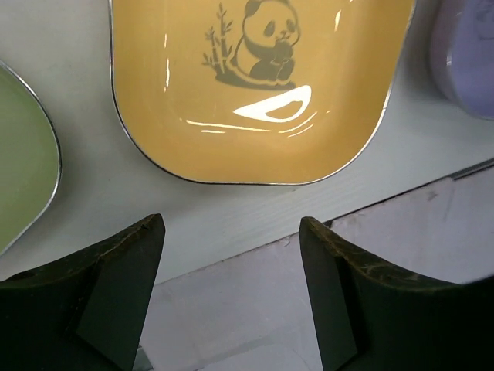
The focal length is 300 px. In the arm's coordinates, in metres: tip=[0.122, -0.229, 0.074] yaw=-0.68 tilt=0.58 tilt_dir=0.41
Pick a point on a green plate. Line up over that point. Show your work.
Green plate: at (29, 148)
Spot straight below the gripper: (208, 183)
Error right in the picture ~ -0.099 m
Error up in the picture ~ 0.030 m
Picture right, in the arm's axes = (cos(yaw), sin(yaw)) = (cos(-0.68), sin(-0.68)) = (0.778, -0.629)
Picture up, in the arm's axes = (-sin(yaw), cos(yaw)) = (0.629, 0.778)
Move = error right * picture right + error up * picture up = -0.099 * (0.778, -0.629) + 0.030 * (0.629, 0.778) = (-0.058, 0.086) m
Target = tip + move = (0.122, -0.229) + (-0.058, 0.086) = (0.064, -0.143) m
Length of the move = sqrt((-0.058)**2 + 0.086**2) = 0.104 m
Lined up before moving (within 0.02 m)? 0.104 >= 0.02, so no
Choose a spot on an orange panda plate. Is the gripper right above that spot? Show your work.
Orange panda plate: at (258, 92)
Spot straight below the gripper: (208, 183)
Error right in the picture ~ 0.031 m
Error up in the picture ~ 0.057 m
Picture right, in the arm's axes = (cos(yaw), sin(yaw)) = (cos(-0.68), sin(-0.68)) = (0.778, -0.629)
Picture up, in the arm's axes = (-sin(yaw), cos(yaw)) = (0.629, 0.778)
Move = error right * picture right + error up * picture up = 0.031 * (0.778, -0.629) + 0.057 * (0.629, 0.778) = (0.060, 0.025) m
Target = tip + move = (0.122, -0.229) + (0.060, 0.025) = (0.182, -0.204) m
Length of the move = sqrt(0.060**2 + 0.025**2) = 0.065 m
Lined up (within 0.02 m)? 0.065 >= 0.02, so no
